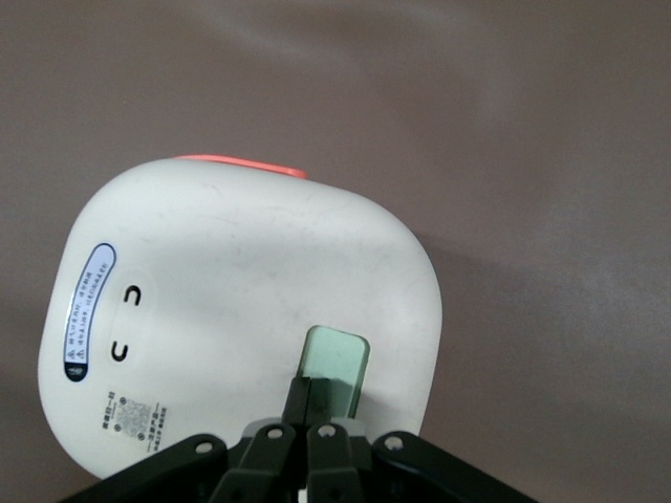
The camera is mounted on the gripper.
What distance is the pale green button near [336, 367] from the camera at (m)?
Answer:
0.156m
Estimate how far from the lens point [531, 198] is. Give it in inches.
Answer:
12.6in
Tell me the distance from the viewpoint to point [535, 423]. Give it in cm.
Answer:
30.7cm
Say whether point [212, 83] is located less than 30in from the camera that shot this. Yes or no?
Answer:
yes
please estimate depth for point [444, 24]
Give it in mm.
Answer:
341mm
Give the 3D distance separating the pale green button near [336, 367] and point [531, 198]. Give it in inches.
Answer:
9.5in
